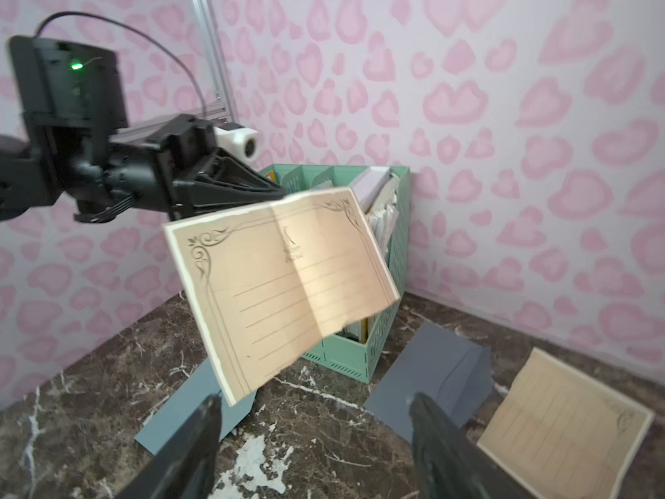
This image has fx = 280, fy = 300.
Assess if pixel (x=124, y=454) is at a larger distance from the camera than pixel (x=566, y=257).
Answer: No
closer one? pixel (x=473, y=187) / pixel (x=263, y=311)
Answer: Pixel (x=263, y=311)
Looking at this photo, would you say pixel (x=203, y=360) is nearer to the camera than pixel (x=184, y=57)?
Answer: Yes
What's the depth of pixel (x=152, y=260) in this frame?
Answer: 28.5 in
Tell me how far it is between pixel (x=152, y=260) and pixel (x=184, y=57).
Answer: 19.3 in
